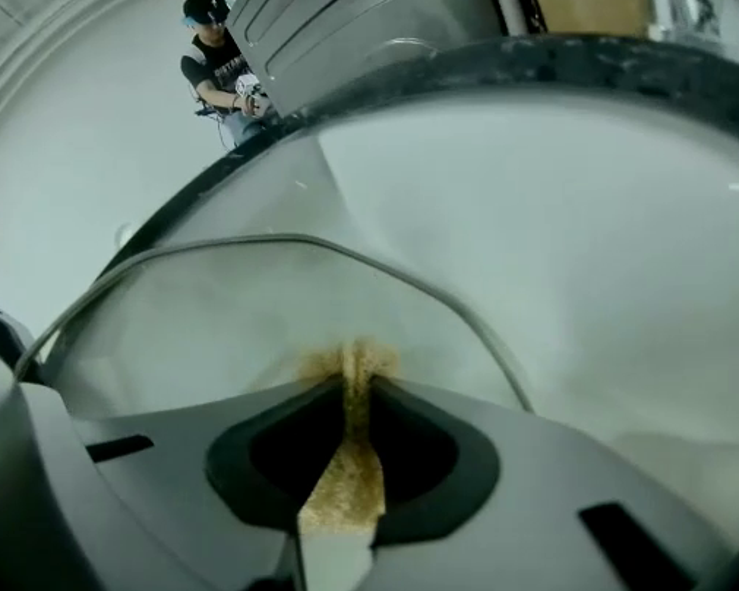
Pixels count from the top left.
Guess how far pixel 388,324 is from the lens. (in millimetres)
Around 149 millimetres.

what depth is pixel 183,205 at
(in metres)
It's about 0.115 metres away.

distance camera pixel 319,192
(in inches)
Looks like 6.2 inches.

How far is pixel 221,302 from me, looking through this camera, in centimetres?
Around 13.8 centimetres.

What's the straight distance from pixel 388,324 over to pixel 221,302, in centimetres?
That's roughly 11.8 centimetres.

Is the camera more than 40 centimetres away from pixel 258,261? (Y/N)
N

